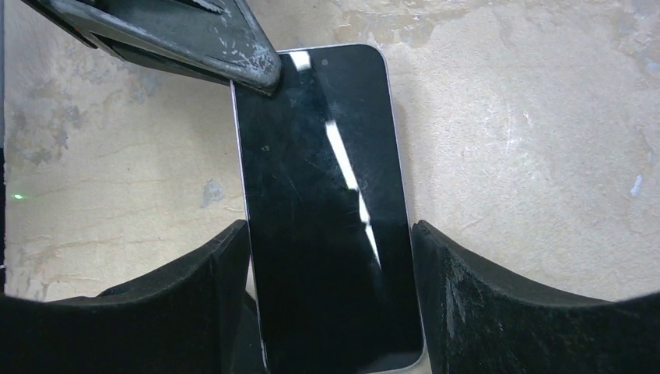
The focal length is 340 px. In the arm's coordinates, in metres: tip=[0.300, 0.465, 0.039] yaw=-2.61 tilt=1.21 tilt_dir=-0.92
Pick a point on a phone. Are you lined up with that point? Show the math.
Phone: at (338, 305)
Where the gripper would land, going straight down: (332, 227)
Error right in the image ≈ 0.003 m
Error up in the image ≈ -0.033 m
Image right, in the arm's axes = (cos(yaw), sin(yaw)) = (cos(-2.61), sin(-2.61)) = (-0.862, -0.507)
Image up, in the arm's axes = (-sin(yaw), cos(yaw)) = (0.507, -0.862)
Move = error right * image right + error up * image up = 0.003 * (-0.862, -0.507) + (-0.033) * (0.507, -0.862) = (-0.019, 0.027) m
New position = tip + move = (0.300, 0.465) + (-0.019, 0.027) = (0.281, 0.492) m
Distance to move = sqrt((-0.019)^2 + 0.027^2) = 0.033 m
Lined up (within 0.02 m)? 0.033 >= 0.02, so no
